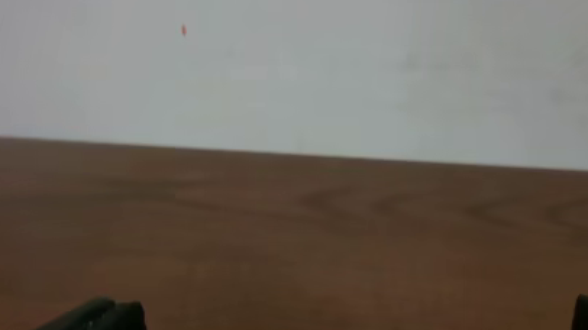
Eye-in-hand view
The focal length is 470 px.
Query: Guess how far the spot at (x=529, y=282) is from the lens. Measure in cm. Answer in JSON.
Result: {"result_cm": 44.9}
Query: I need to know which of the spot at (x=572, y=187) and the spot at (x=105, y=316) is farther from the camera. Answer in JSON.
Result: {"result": "spot at (x=572, y=187)"}
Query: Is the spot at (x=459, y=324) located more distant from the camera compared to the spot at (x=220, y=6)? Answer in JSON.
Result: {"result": false}
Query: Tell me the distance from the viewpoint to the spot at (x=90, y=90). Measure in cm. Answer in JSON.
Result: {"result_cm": 64.7}
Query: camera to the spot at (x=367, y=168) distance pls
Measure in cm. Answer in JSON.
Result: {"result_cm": 62.2}
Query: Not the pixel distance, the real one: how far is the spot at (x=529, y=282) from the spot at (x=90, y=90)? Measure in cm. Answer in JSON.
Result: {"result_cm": 57.7}
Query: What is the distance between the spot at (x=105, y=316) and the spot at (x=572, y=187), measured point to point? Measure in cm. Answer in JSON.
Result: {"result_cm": 63.3}
